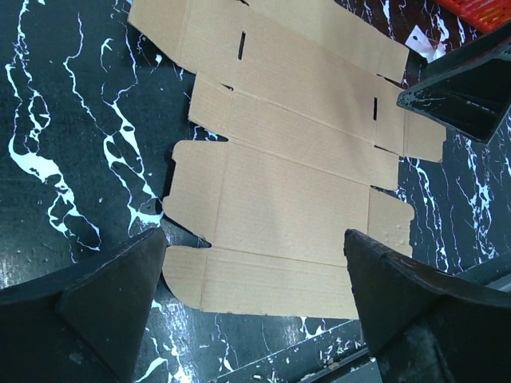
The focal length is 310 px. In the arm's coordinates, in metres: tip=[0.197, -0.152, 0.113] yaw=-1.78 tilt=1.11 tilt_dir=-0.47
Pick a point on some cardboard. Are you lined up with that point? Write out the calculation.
Cardboard: pixel (314, 127)
Where the gripper would land, going straight down: (189, 239)
Error right in the picture ≈ 0.123 m
Error up in the picture ≈ 0.117 m
Picture right, in the arm's axes = (cos(yaw), sin(yaw)) = (cos(-1.78), sin(-1.78)) = (-0.208, -0.978)
Picture up, in the arm's axes = (-sin(yaw), cos(yaw)) = (0.978, -0.208)
Move = error right · picture right + error up · picture up = 0.123 · (-0.208, -0.978) + 0.117 · (0.978, -0.208) = (0.089, -0.145) m
New position = tip + move = (0.197, -0.152) + (0.089, -0.145) = (0.286, -0.297) m
Distance to move = √(0.089² + (-0.145)²) = 0.170 m
Lined up (within 0.02 m)? 0.170 ≥ 0.02, so no
